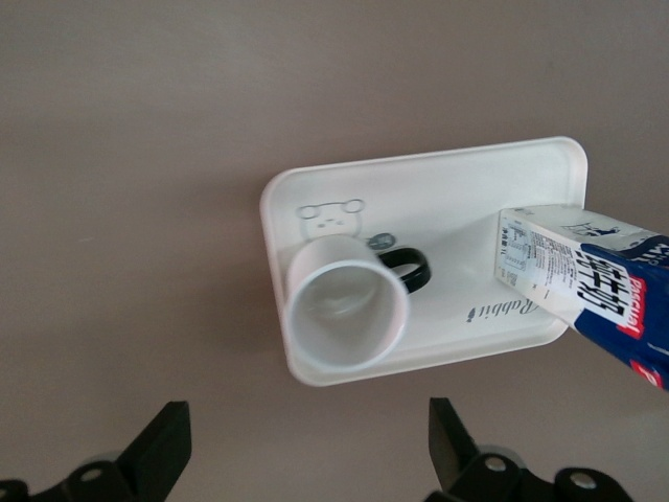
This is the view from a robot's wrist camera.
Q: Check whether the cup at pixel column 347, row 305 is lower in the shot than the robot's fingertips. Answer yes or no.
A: no
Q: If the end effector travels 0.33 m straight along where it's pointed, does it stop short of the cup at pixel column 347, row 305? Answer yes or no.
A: no
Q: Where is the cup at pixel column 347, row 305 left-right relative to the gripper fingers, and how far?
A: right by 0.020 m
